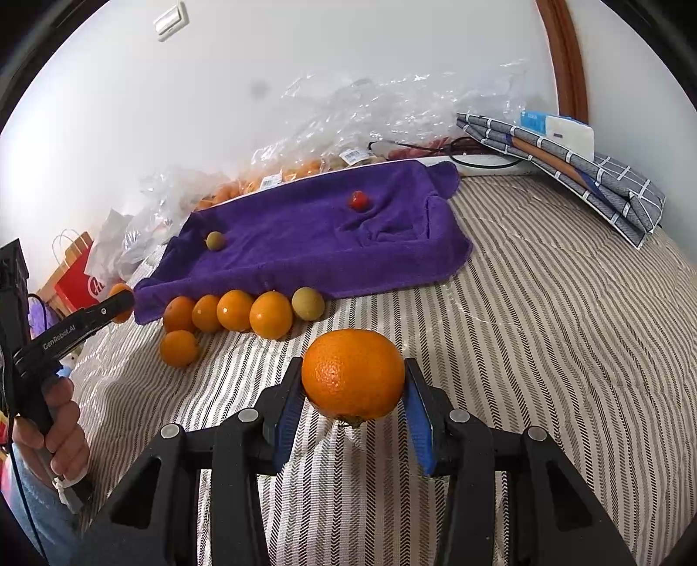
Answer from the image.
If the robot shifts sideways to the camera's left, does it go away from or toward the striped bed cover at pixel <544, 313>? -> away from
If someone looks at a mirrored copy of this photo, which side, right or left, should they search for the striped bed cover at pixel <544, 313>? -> left
